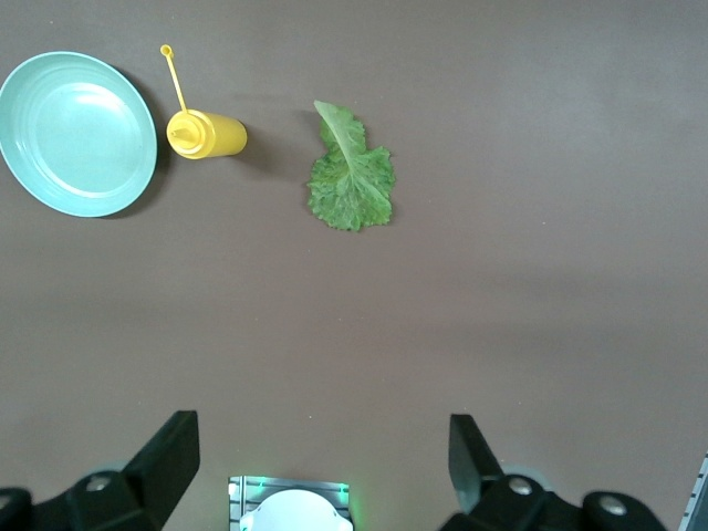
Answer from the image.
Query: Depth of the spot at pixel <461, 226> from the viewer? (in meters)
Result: 0.586
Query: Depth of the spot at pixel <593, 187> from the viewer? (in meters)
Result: 0.572
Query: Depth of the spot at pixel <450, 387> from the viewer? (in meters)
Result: 0.650
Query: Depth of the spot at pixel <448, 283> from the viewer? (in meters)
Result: 0.607
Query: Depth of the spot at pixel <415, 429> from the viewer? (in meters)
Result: 0.670
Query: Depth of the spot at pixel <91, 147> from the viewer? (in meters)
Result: 0.554
